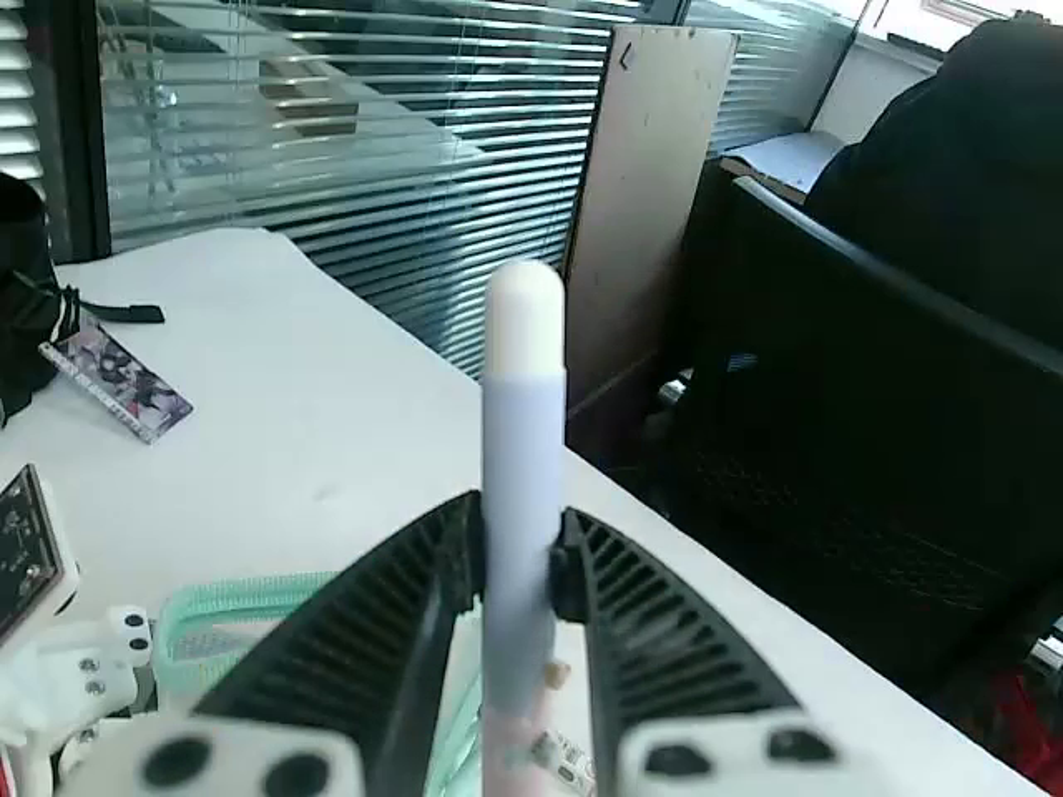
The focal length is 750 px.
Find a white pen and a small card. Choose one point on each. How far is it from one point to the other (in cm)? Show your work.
White pen: at (524, 432), depth ≈ 11.8 cm
Small card: at (115, 379), depth ≈ 53.4 cm
Offset across the image ≈ 30.5 cm
Depth offset = 53.4 − 11.8 = 41.6 cm
Straight-line distance = √(offset across the image² + depth offset²) = √(30.5² + 41.6²) = 51.6 cm
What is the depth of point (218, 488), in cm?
51.5
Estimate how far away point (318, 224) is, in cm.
85.8
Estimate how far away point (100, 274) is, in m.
0.659
